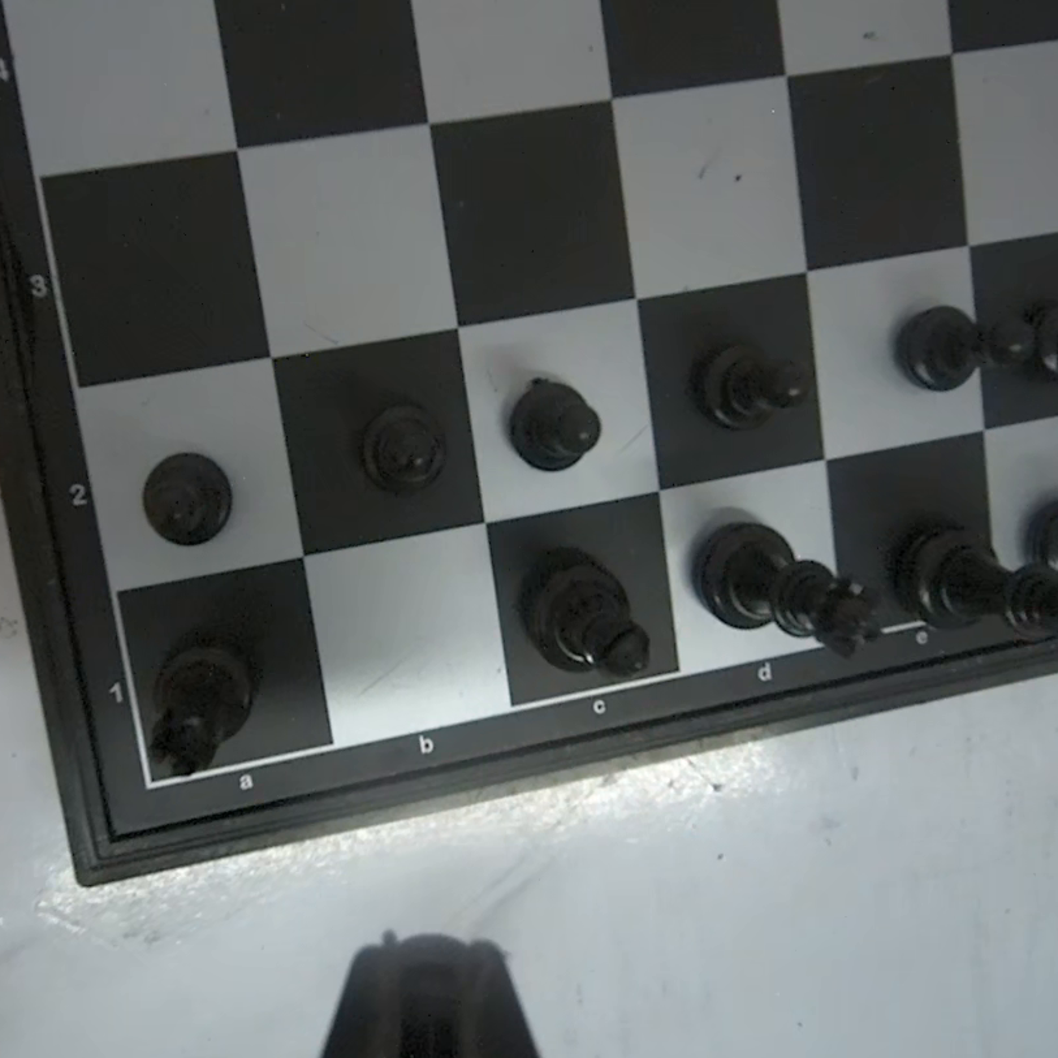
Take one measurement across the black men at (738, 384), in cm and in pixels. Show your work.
Actual span ~ 1.8 cm
Edges: (697, 406), (788, 360)
Span in the image = sqrt((788 - 697)**2 + (406 - 360)**2) = 102 px
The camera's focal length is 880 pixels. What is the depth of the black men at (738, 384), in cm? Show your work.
Depth = focal length * actual span / span in the image = 880 * 1.8 / 102 = 15.5 cm
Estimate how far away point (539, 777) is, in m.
0.18
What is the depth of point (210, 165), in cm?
16.0
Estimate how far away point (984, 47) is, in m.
0.18
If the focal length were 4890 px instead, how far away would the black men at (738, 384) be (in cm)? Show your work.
Depth = focal length * actual span / span in the image = 4890 * 1.8 / 102 = 86.3 cm
